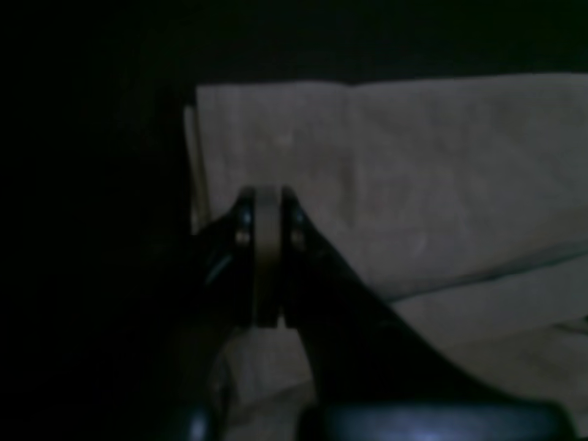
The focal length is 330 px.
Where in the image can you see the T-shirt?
(448,184)

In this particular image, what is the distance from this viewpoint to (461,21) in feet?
0.556

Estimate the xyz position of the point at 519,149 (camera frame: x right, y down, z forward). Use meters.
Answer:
(0.118, -0.038, 0.186)

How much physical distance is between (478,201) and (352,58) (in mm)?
98

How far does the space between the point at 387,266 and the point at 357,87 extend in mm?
87

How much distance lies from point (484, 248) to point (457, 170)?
1.70 inches

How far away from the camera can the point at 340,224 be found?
0.161 meters

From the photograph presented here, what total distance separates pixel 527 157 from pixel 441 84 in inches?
2.49

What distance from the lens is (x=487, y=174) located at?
184 mm

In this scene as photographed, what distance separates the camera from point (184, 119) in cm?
14.7

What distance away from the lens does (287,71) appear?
154 mm

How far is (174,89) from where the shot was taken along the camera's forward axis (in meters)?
0.146

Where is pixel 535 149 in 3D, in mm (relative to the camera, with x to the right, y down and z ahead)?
(127, -38, 188)

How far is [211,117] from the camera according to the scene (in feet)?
0.481

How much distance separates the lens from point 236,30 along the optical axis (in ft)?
0.487
